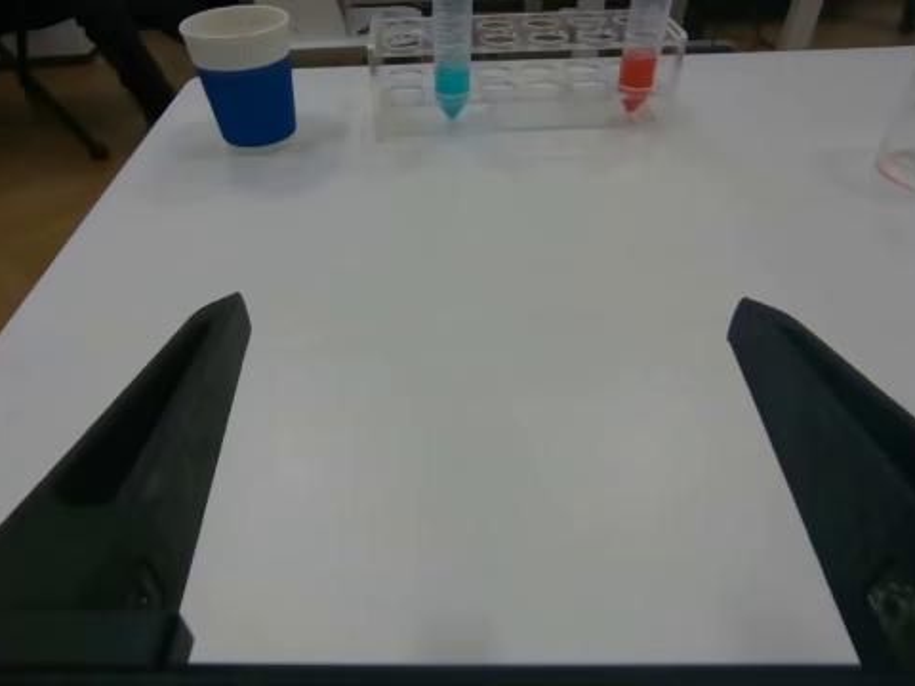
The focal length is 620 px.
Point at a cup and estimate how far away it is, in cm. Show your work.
Location: (237, 37)
Edge pixels: (200, 79), (289, 73)
Size in pixels = sqrt((289 - 200)^2 + (79 - 73)^2) = 89 px
Actual size: about 6.4 cm
Distance from the camera = focal length * actual size / size in pixels = 620 * 6.4 / 89 = 44.6 cm
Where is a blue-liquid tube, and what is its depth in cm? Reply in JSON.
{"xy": [448, 31], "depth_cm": 45.4}
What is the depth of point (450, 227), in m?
0.410
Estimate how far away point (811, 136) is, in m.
0.495
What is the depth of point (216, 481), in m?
0.272
